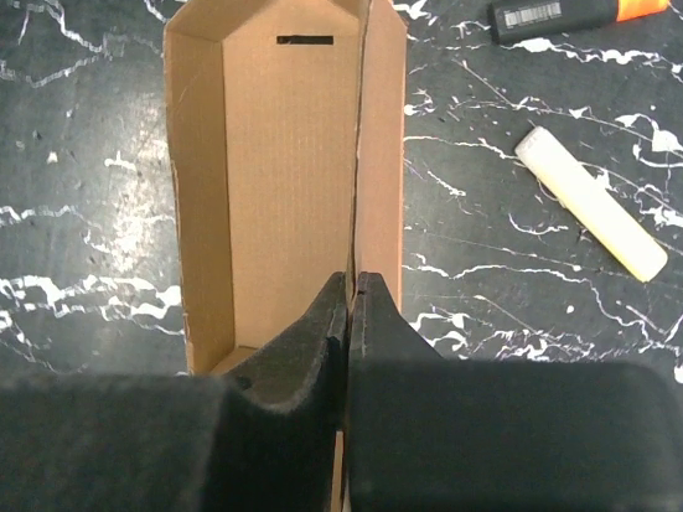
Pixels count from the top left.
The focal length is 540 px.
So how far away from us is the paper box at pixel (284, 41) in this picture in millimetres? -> around 286 millimetres
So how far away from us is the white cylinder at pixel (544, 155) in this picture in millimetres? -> around 317 millimetres
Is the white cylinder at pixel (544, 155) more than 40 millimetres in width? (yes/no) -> no
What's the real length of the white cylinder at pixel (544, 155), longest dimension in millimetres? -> around 119 millimetres
